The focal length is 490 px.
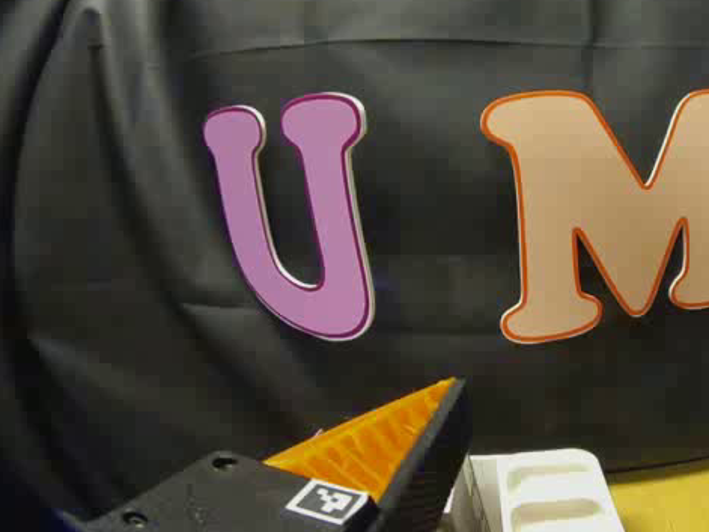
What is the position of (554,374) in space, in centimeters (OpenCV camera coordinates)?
(23.1, 15.8, 55.8)

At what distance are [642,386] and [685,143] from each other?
14.22 inches

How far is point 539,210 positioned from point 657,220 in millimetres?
143

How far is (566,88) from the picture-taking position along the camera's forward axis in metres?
0.498

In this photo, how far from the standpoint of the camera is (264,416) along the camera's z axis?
71.0cm

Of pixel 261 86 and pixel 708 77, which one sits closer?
pixel 708 77

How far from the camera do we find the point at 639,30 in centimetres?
46.0

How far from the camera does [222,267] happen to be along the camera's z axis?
668 millimetres

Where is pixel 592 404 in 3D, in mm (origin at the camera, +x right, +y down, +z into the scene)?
(279, 213, 556)

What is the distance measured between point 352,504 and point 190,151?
0.649 meters

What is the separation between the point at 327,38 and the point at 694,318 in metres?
0.624

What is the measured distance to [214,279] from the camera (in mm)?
673

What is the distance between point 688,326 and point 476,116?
15.68 inches

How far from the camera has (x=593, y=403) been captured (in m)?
0.555

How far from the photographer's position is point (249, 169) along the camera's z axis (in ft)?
2.061

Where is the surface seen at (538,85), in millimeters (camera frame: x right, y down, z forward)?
(206, -241, 507)

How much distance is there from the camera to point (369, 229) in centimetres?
58.6

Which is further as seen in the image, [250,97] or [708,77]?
[250,97]

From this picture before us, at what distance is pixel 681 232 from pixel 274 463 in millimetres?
559

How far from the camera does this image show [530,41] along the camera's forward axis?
0.505 meters

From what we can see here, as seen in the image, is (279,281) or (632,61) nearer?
(632,61)
